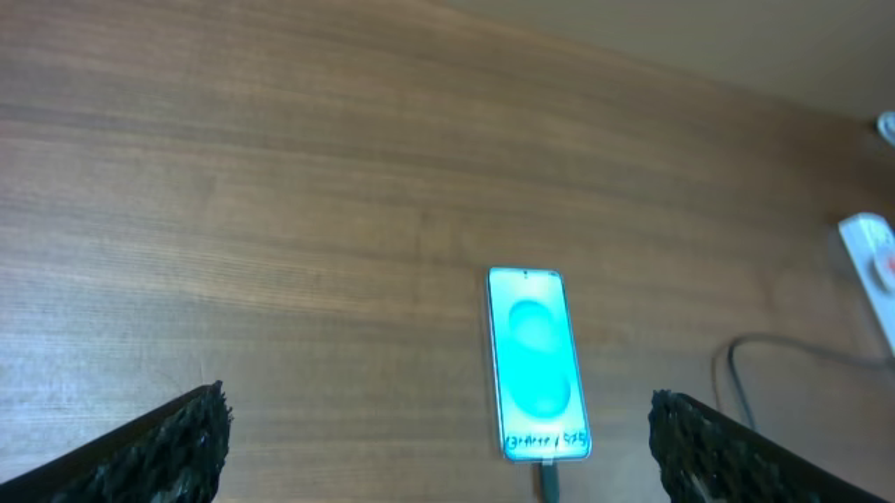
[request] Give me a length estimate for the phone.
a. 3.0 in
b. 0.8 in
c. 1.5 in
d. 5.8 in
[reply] d
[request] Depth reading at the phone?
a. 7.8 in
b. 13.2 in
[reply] b
